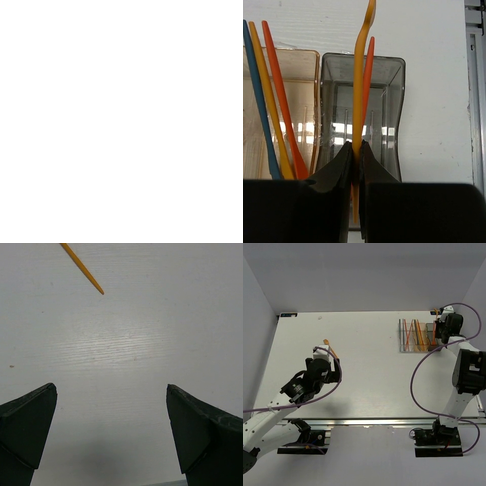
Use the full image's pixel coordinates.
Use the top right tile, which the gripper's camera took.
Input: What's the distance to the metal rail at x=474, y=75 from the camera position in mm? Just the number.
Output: 290
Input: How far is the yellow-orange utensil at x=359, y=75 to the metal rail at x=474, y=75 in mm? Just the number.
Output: 240
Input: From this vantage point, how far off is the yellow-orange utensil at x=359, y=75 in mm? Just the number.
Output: 121
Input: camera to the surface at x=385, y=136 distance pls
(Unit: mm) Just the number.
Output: 243
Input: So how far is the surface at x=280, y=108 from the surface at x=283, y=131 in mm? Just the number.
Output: 26
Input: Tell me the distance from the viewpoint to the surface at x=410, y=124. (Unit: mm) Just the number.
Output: 250
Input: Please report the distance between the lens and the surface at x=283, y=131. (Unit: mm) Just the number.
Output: 207
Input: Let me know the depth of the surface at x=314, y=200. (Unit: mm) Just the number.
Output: 45
